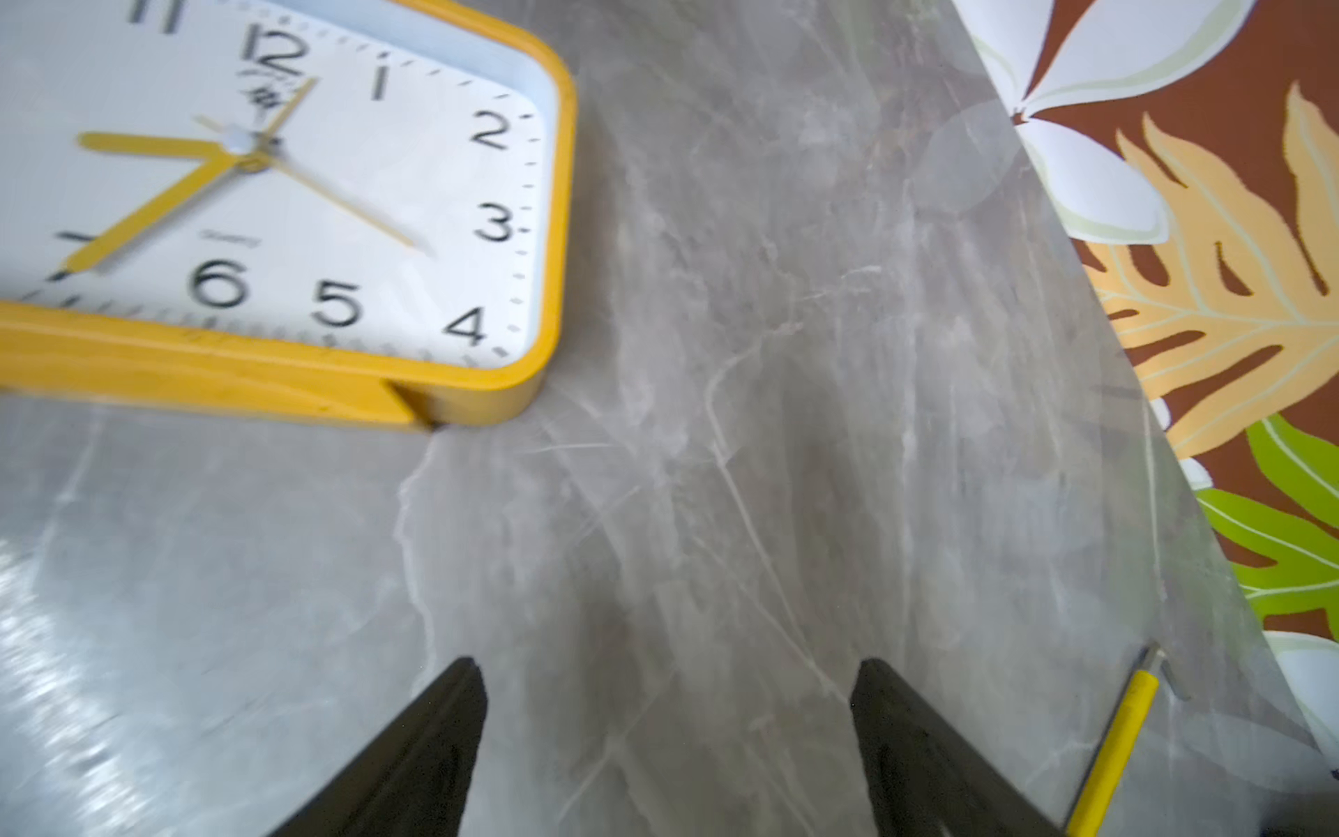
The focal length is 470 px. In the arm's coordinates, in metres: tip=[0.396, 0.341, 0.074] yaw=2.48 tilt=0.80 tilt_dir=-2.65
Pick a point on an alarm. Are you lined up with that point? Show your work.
Alarm: pixel (286, 196)
Spot straight below the gripper: (594, 634)
Offset right in the image ≈ -0.089 m
Offset up in the image ≈ 0.099 m
Image right, in the arm's axes = (cos(yaw), sin(yaw)) = (cos(2.48), sin(2.48)) = (-0.789, 0.614)
Image up, in the arm's axes = (-sin(yaw), cos(yaw)) = (-0.614, -0.789)
Move = offset right · image right + offset up · image up = -0.089 · (-0.789, 0.614) + 0.099 · (-0.614, -0.789) = (0.009, -0.133) m
Goal = tip + move = (0.396, 0.341) + (0.009, -0.133) = (0.405, 0.208) m
Length of the move = √(0.009² + (-0.133)²) = 0.133 m
Lined up (within 0.02 m)? 0.133 ≥ 0.02, so no
